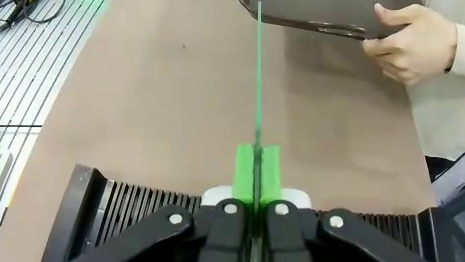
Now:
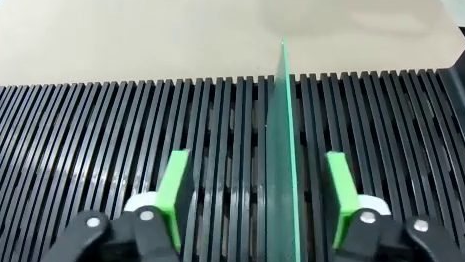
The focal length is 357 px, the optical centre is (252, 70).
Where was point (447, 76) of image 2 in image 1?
[413, 221]
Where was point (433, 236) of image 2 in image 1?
on the gripper
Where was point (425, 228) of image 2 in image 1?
on the gripper
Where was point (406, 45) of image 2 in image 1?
[392, 190]
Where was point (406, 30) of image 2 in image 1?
[395, 178]
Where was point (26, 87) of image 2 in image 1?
[137, 188]
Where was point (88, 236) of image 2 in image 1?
on the gripper
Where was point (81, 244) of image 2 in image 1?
on the gripper
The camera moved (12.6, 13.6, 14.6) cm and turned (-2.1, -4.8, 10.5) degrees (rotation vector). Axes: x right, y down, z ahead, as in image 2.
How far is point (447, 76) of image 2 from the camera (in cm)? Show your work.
In image 1: (413, 221)
Lens distortion: too large to triangulate
Estimated depth ≈ 25.3 cm
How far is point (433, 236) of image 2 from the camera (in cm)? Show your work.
In image 1: it moves with the camera, so can't triangulate
Estimated depth ≈ 9.2 cm
